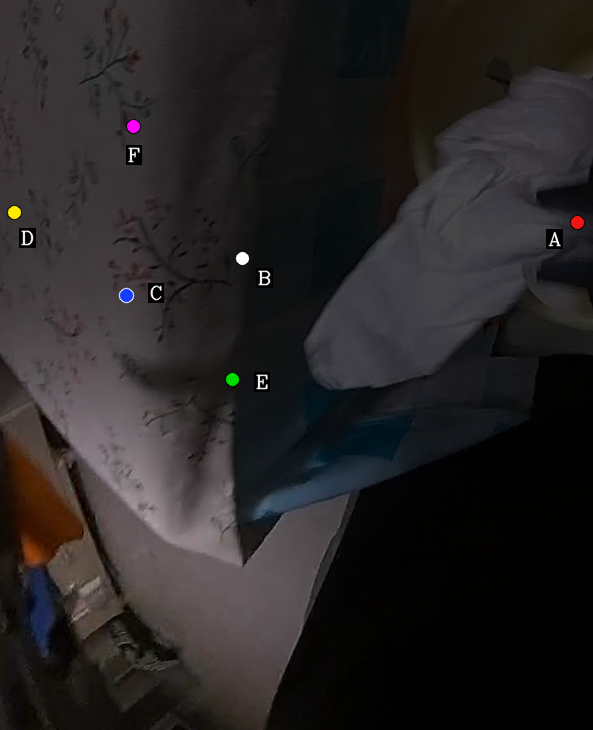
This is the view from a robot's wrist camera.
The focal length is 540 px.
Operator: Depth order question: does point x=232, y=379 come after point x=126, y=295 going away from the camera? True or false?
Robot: true
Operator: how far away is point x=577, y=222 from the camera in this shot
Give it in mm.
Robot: About 108 mm.
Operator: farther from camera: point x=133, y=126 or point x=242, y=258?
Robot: I think point x=242, y=258.
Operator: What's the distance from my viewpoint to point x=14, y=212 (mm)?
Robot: 252 mm from the camera.
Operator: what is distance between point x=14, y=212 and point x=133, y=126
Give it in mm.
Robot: Around 144 mm, point to point.
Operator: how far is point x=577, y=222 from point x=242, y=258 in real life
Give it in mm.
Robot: About 124 mm, straight-line.
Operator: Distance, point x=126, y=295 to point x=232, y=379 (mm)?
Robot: 63 mm
